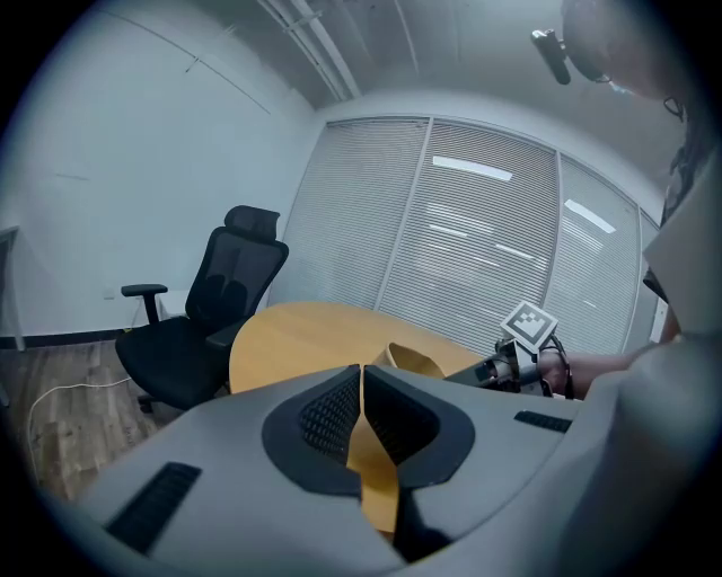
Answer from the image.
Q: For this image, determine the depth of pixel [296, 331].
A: roughly 50.9 centimeters
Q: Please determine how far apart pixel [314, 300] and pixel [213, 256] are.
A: roughly 91.1 centimeters
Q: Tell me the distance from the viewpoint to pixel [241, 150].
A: roughly 110.9 centimeters
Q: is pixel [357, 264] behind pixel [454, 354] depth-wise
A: yes
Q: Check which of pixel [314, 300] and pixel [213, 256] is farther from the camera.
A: pixel [314, 300]
